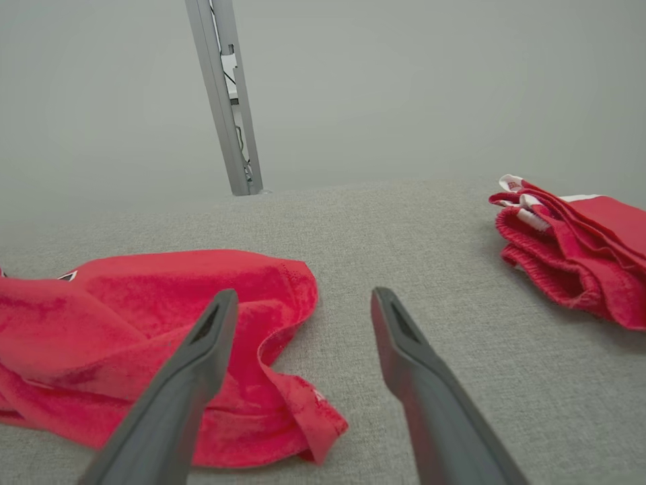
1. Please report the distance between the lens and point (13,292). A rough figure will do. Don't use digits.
Seventeen centimetres
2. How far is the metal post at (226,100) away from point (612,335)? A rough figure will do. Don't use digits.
Sixty-two centimetres
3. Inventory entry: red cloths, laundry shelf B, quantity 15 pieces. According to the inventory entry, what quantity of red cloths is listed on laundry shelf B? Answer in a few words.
15 pieces
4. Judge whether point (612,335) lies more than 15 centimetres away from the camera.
Yes
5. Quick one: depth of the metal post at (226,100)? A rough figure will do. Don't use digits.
Sixty-one centimetres
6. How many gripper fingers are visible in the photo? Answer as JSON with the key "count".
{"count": 2}
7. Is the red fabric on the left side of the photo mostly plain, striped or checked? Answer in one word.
plain
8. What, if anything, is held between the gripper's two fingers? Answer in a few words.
nothing
